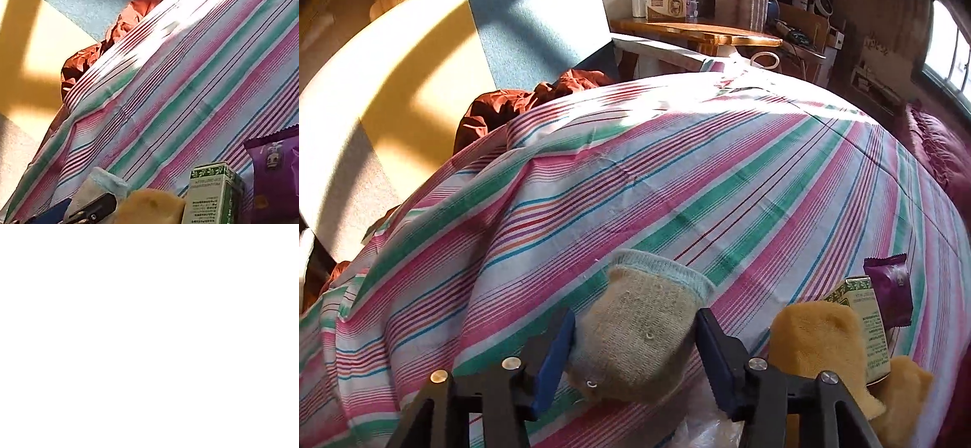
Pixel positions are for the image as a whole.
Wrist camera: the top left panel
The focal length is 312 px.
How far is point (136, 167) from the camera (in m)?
0.339
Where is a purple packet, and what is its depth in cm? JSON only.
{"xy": [281, 175], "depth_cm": 17.9}
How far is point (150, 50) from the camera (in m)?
0.436
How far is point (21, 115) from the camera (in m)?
0.963
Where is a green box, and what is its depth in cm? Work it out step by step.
Location: (209, 216)
Opposite edges: (184, 208), (238, 218)
Size in the image = sqrt((238 - 184)**2 + (218 - 208)**2) = 55 px
Actual size ~ 4.0 cm
Depth = focal length * actual size / size in the image = 312 * 4.0 / 55 = 22.7 cm
